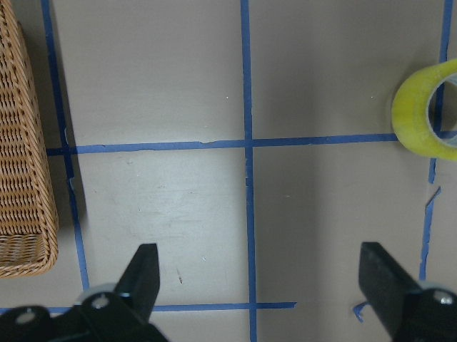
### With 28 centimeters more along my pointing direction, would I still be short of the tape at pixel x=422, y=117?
nope

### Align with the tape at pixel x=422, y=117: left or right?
Hmm, right.

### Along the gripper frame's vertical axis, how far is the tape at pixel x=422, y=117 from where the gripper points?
The gripper should go 5.2 centimeters up.

